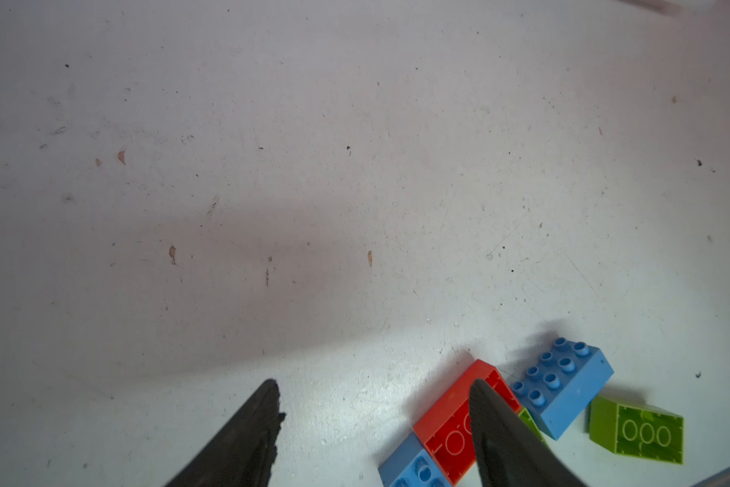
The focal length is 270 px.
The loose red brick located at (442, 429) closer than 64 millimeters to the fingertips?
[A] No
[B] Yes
[A] No

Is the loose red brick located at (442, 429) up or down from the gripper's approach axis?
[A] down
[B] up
[A] down

